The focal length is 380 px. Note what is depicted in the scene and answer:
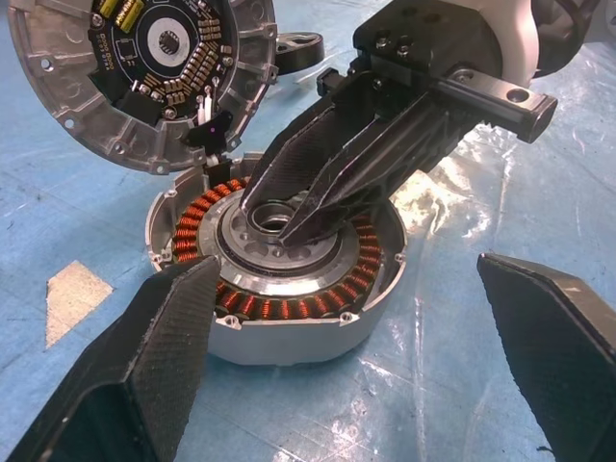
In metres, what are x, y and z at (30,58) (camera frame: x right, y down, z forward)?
(-0.077, -0.049, 0.103)

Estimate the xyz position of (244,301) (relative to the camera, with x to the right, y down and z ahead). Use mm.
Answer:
(-20, 21, 120)

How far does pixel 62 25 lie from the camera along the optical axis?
105mm

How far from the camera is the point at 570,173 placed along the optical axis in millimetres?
246

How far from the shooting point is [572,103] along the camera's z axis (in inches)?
13.02

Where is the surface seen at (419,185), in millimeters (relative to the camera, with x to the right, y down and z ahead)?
(64, -29, 221)

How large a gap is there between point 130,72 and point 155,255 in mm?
63

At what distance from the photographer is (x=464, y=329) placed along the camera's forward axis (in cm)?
15.3

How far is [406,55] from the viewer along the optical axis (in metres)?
0.128

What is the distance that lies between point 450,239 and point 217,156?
0.391 ft

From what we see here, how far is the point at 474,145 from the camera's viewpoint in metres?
0.260

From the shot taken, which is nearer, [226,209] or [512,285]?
[512,285]

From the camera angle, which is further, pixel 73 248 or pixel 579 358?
pixel 73 248

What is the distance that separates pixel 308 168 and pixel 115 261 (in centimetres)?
9.0

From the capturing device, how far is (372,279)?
133 mm

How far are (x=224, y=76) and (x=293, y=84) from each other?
15.9 centimetres

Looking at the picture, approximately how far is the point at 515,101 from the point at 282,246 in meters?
0.088

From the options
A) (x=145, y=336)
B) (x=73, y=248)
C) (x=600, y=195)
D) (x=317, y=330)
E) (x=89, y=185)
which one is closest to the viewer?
(x=145, y=336)

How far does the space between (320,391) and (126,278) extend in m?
0.089

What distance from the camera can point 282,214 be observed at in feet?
0.476

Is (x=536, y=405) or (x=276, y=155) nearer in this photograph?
(x=536, y=405)

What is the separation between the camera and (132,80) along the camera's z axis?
0.129 meters

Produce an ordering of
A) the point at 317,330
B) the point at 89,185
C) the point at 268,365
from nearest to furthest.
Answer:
the point at 317,330 → the point at 268,365 → the point at 89,185
